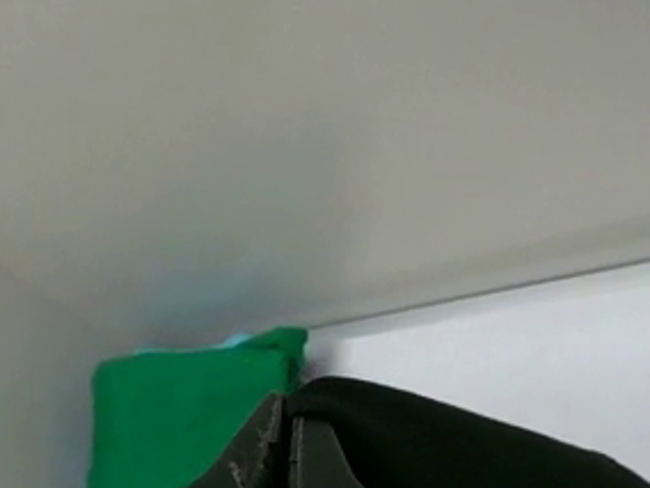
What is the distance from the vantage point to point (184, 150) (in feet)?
2.390

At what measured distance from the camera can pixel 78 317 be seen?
1.020 m

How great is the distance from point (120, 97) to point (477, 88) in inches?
10.49

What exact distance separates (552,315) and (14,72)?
0.489 m

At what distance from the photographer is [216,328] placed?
0.991m

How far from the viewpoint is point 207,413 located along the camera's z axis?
86.2cm

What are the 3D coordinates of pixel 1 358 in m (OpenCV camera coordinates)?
(-0.338, 0.120, 0.931)

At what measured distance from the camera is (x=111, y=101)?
27.17 inches

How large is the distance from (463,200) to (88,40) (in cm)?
31.4

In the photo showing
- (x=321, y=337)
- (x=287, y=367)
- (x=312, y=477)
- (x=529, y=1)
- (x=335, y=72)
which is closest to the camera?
(x=312, y=477)

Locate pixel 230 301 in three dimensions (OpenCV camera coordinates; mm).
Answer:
(-99, 60, 934)

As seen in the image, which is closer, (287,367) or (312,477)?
(312,477)

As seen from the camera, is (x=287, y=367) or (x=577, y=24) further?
(x=287, y=367)

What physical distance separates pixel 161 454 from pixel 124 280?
18.3cm

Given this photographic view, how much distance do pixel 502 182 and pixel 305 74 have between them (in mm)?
181

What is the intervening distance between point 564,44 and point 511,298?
12.17 inches

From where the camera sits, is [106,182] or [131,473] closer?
[106,182]

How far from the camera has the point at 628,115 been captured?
62.6 centimetres

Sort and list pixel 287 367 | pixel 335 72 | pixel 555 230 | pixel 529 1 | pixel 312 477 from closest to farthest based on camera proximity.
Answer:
pixel 312 477
pixel 529 1
pixel 335 72
pixel 555 230
pixel 287 367

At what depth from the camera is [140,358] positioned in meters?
0.928

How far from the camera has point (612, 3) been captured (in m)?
0.549

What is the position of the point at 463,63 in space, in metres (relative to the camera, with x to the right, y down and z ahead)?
(0.092, -0.120, 0.607)

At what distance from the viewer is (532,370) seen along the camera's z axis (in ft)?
2.550
